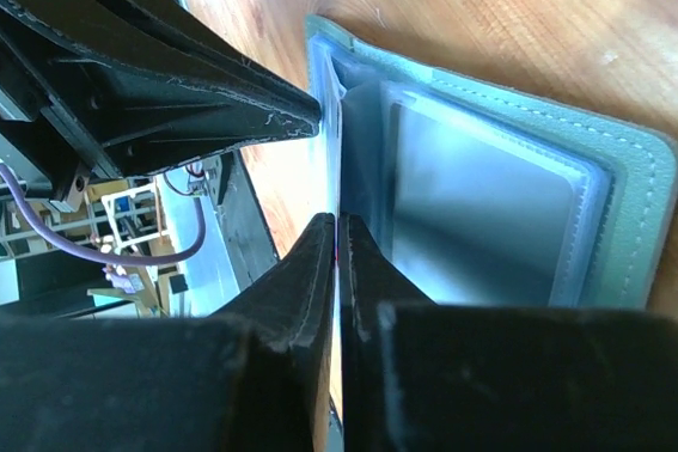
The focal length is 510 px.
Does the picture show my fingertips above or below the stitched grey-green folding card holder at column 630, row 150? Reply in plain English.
In the picture, the fingertips are below the stitched grey-green folding card holder at column 630, row 150.
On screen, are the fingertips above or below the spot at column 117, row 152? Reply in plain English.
In the frame, the fingertips are below the spot at column 117, row 152.
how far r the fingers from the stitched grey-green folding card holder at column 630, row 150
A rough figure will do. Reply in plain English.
From the end effector fingertips to the stitched grey-green folding card holder at column 630, row 150 it is 9 centimeters.
